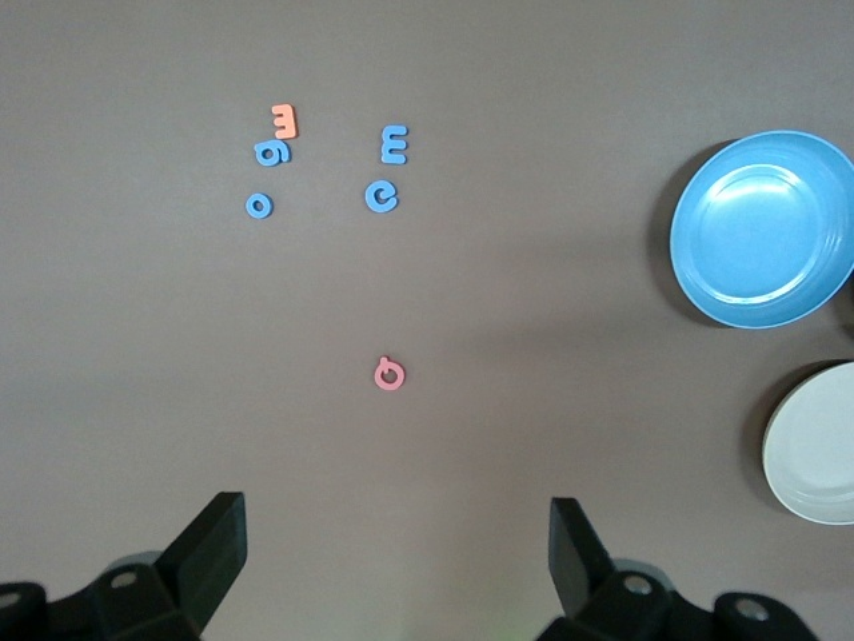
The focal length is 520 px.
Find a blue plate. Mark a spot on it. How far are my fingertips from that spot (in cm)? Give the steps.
Where the fingertips would meet: at (398, 521), depth ≈ 16.4 cm
Blue plate: at (763, 219), depth ≈ 53.2 cm
Ahead = object depth − fingertip depth = 53.2 − 16.4 = 36.8 cm
Right of the fingertips ≈ 35.6 cm
Down from the fingertips ≈ -17.3 cm
Total distance = √(ahead² + right² + down²) = √(36.8² + 35.6² + (-17.3)²) = 54.0 cm
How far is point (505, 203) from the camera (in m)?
0.537
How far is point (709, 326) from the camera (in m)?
0.565
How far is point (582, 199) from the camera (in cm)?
53.6
